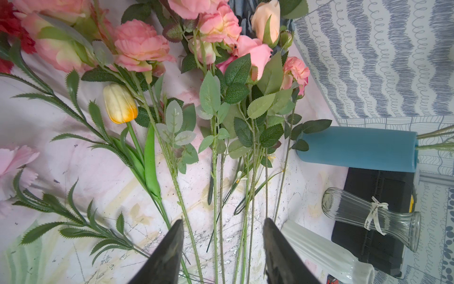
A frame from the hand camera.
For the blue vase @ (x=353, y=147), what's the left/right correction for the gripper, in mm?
278 millimetres right
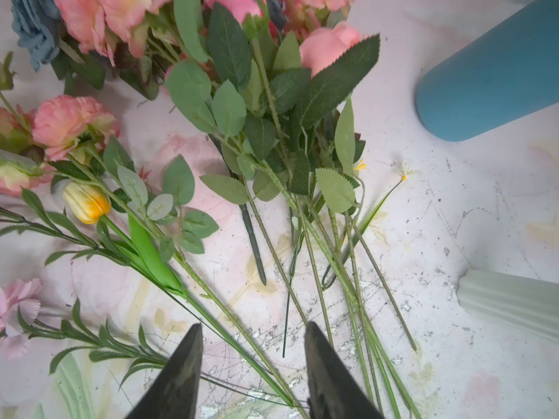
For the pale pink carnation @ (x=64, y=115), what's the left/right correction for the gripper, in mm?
163 millimetres left
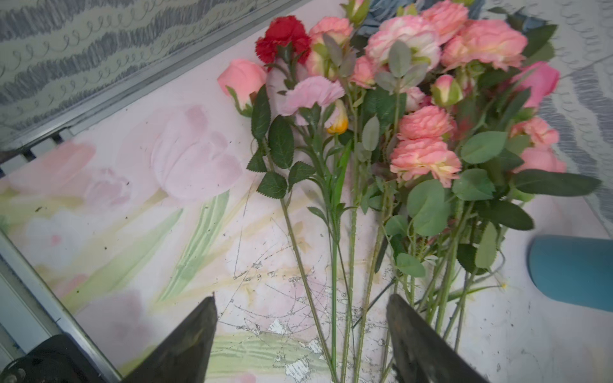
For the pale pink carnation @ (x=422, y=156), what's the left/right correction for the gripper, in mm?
127 millimetres right
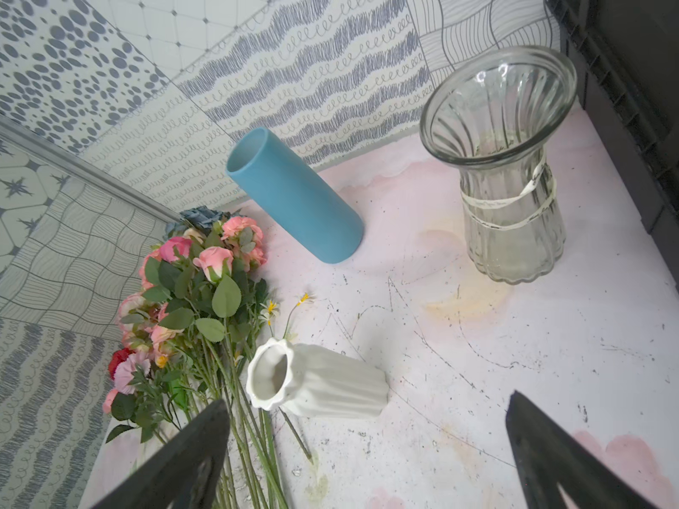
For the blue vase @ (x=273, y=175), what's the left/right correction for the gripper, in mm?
112 millimetres left
